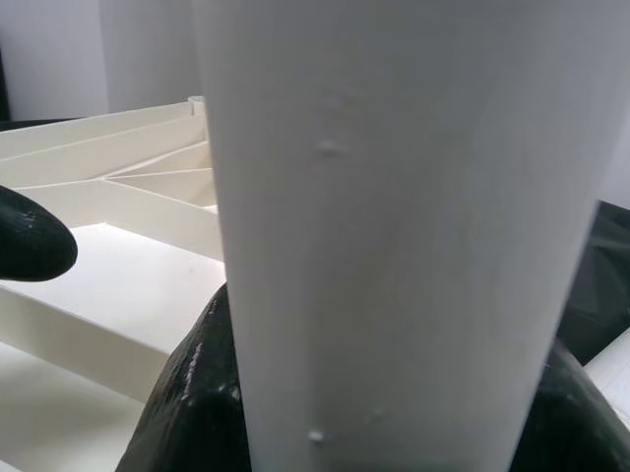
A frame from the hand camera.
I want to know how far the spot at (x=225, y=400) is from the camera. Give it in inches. 2.3 in
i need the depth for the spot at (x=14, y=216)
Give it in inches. 3.9 in
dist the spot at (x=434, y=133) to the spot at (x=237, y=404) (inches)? 1.8 in
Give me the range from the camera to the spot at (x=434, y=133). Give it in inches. 1.8 in
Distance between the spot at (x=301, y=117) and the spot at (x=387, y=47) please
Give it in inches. 0.5 in
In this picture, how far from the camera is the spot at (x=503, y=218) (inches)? 2.0 in
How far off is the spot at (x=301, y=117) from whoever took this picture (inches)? 1.9 in
